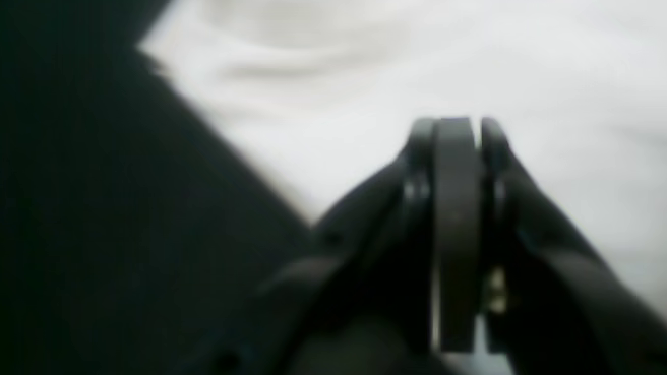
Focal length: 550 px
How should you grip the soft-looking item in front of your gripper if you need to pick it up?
Pinch an edge gently
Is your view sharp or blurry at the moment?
Blurry
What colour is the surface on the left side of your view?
Very dark, nearly black
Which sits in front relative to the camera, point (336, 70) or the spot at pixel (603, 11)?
The spot at pixel (603, 11).
